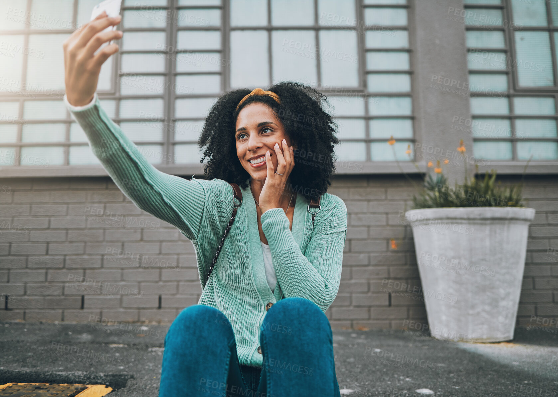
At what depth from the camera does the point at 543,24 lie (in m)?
4.31

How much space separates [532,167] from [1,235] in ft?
17.6

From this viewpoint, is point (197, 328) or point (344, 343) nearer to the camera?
point (197, 328)

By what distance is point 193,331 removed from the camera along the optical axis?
111cm

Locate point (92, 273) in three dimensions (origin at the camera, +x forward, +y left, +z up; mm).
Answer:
(3818, 1839, -742)

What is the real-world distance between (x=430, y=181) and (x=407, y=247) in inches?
28.3

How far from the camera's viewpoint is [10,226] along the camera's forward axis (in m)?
3.84

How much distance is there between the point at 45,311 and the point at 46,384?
1834mm

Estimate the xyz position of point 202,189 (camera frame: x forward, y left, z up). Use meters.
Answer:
(1.36, 0.27, 0.03)

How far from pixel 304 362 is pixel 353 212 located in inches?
114

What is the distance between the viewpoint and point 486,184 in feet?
10.9

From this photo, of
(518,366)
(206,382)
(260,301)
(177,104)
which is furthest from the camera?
(177,104)

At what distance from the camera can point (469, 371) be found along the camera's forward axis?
257cm

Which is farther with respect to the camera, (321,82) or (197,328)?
(321,82)

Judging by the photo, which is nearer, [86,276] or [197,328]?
[197,328]

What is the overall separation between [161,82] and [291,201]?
3.11 metres

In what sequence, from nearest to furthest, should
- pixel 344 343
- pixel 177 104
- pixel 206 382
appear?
1. pixel 206 382
2. pixel 344 343
3. pixel 177 104

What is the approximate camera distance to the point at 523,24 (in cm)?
430

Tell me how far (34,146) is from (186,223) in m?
3.68

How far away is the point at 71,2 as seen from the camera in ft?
14.0

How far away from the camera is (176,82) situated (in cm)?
420

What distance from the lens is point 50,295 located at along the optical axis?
3.77 meters

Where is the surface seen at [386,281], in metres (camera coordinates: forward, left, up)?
(3.85, -1.06, -0.82)
